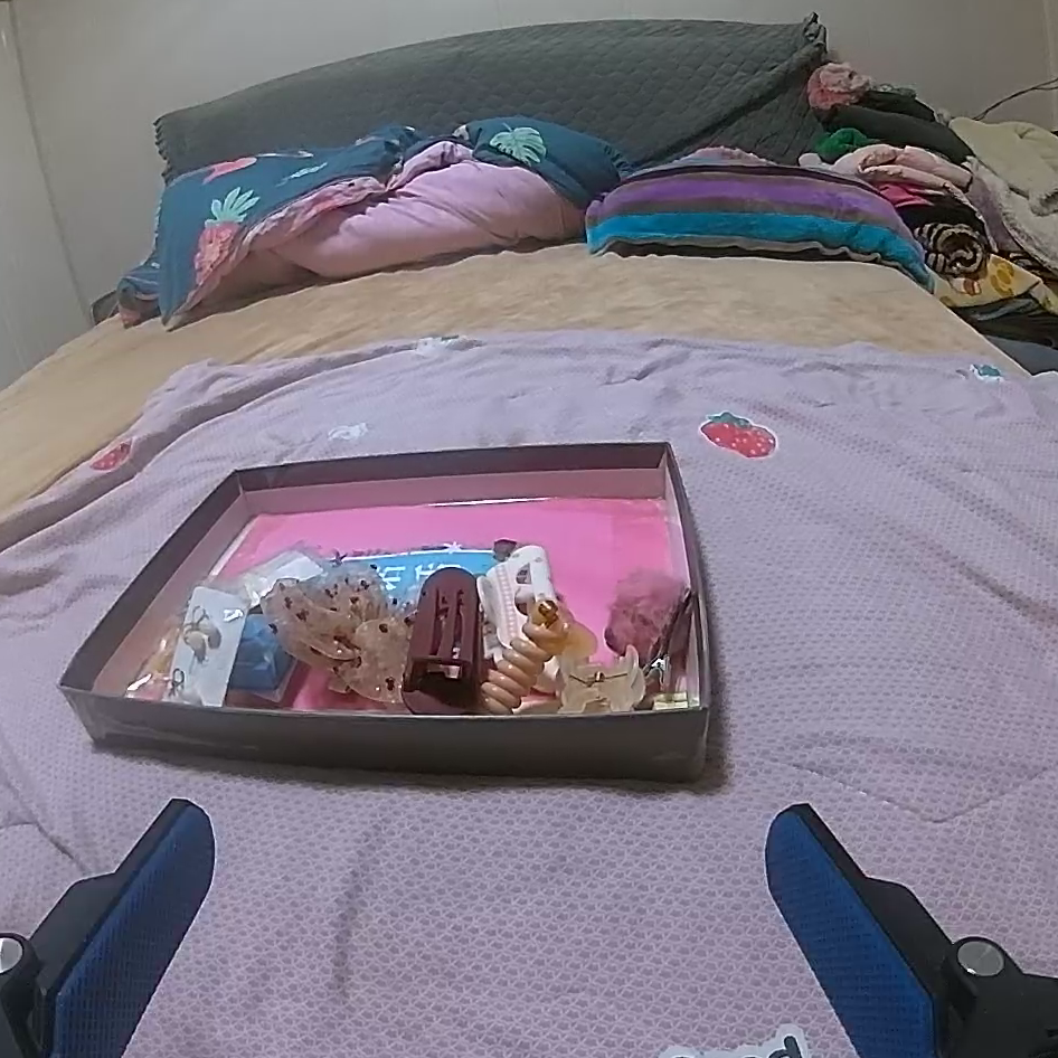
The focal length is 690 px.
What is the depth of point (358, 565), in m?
0.41
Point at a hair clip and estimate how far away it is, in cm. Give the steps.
Pixel: (442, 643)
Endpoints: (410, 633), (483, 641)
Apparent size = sqrt((483 - 410)**2 + (641 - 633)**2) = 73 px
Actual size ~ 3.4 cm
Depth = focal length * actual size / apparent size = 690 * 3.4 / 73 = 32.1 cm
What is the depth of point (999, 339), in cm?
118.4
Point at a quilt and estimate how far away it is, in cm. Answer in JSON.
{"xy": [498, 1007], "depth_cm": 20.1}
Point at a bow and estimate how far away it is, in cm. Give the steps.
Pixel: (343, 624)
Endpoints: (263, 616), (410, 640)
Apparent size = sqrt((410 - 263)**2 + (640 - 616)**2) = 149 px
Actual size ~ 7.1 cm
Depth = focal length * actual size / apparent size = 690 * 7.1 / 149 = 32.9 cm
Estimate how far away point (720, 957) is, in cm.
20.0
